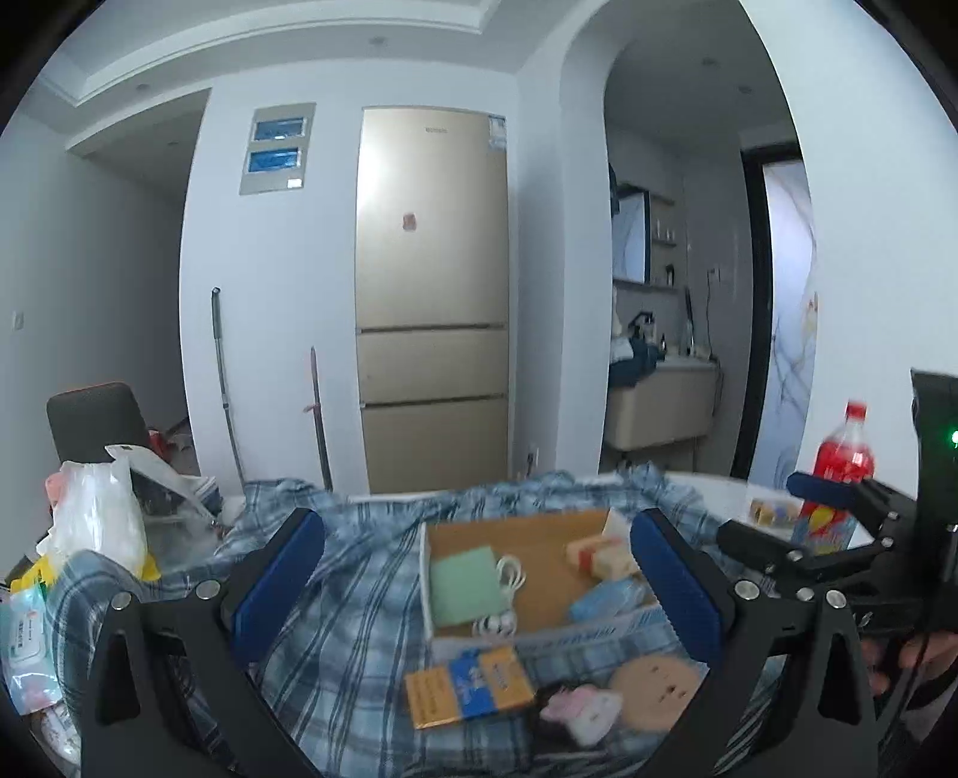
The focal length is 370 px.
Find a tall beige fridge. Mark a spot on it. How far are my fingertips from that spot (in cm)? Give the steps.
Where the fingertips would meet: at (478, 499), depth ≈ 13.1 cm
Tall beige fridge: at (434, 195), depth ≈ 108.1 cm
Forward = object depth − fingertip depth = 108.1 − 13.1 = 95.0 cm
Right of the fingertips ≈ -14.9 cm
Down from the fingertips ≈ -72.7 cm
Distance = √(forward² + right² + down²) = √(95.0² + (-14.9)² + (-72.7)²) = 120.5 cm
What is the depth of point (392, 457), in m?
1.25
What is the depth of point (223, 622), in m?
0.05
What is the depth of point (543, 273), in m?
1.52
